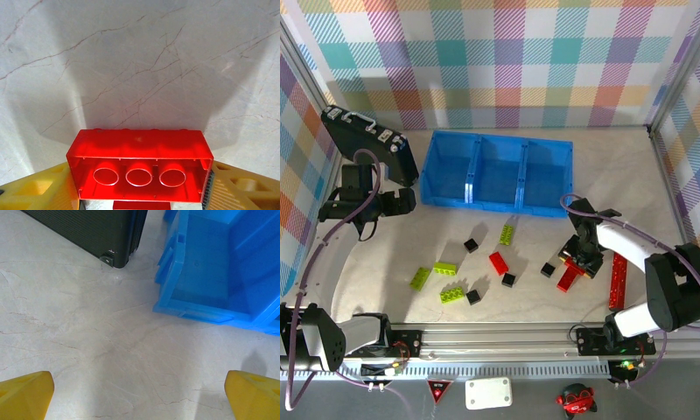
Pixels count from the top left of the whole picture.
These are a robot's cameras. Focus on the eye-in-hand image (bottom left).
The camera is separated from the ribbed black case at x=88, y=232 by 22.2 cm.
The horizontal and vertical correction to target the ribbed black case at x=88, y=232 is 6.5 cm to the left and 7.3 cm up.
